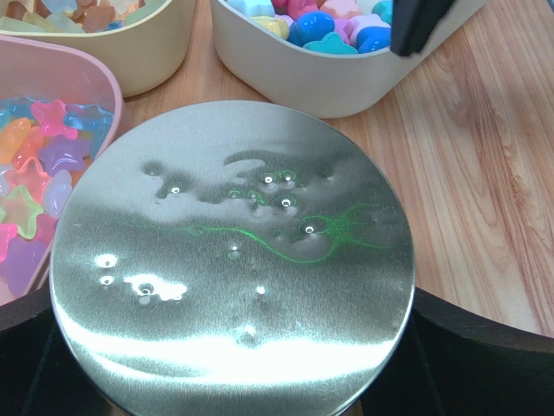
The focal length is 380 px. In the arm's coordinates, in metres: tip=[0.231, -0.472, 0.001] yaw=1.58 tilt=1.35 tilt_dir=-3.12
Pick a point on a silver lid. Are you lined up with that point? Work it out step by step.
Silver lid: pixel (235, 260)
Going straight down, the gripper lands at: (234, 259)
Offset right in the image ≈ 0.003 m
Offset up in the image ≈ -0.024 m
Image right, in the arm's axes = (cos(yaw), sin(yaw)) = (cos(1.58), sin(1.58)) = (-0.009, 1.000)
Image up, in the arm's axes = (-sin(yaw), cos(yaw)) = (-1.000, -0.009)
Move = offset right × image right + offset up × image up = 0.003 × (-0.009, 1.000) + (-0.024) × (-1.000, -0.009) = (0.024, 0.003) m
Target = tip + move = (0.231, -0.472) + (0.024, 0.003) = (0.255, -0.469) m
Length of the move = √(0.024² + 0.003²) = 0.024 m
Lined up (within 0.02 m)? 0.024 ≥ 0.02, so no
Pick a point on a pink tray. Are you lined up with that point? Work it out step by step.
Pink tray: pixel (96, 78)
Going straight down, the gripper lands at: (234, 259)
Offset right in the image ≈ -0.057 m
Offset up in the image ≈ 0.069 m
Image right, in the arm's axes = (cos(yaw), sin(yaw)) = (cos(1.58), sin(1.58)) = (-0.009, 1.000)
Image up, in the arm's axes = (-sin(yaw), cos(yaw)) = (-1.000, -0.009)
Move = offset right × image right + offset up × image up = -0.057 × (-0.009, 1.000) + 0.069 × (-1.000, -0.009) = (-0.068, -0.058) m
Target = tip + move = (0.231, -0.472) + (-0.068, -0.058) = (0.163, -0.530) m
Length of the move = √((-0.068)² + (-0.058)²) = 0.089 m
Lined up (within 0.02 m)? 0.089 ≥ 0.02, so no
